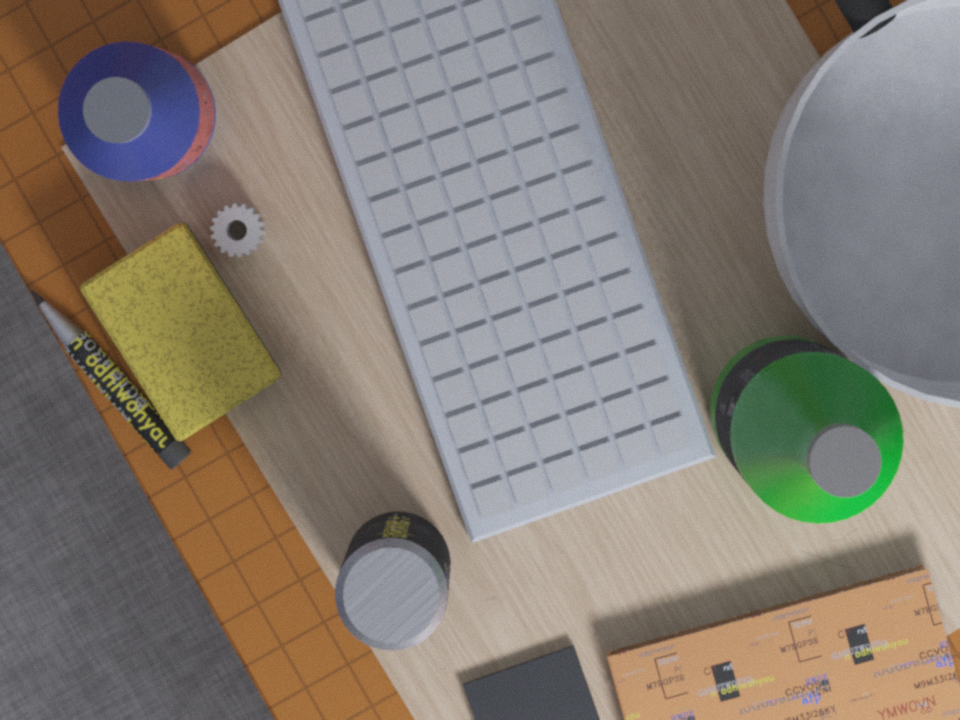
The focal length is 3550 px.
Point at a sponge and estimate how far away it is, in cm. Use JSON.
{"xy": [181, 331], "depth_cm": 175.2}
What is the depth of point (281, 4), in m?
1.76
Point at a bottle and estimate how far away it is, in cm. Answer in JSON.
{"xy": [136, 112], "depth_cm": 161.2}
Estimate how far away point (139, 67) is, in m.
1.64
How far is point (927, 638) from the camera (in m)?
1.77
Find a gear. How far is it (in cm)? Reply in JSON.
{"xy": [228, 239], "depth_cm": 176.5}
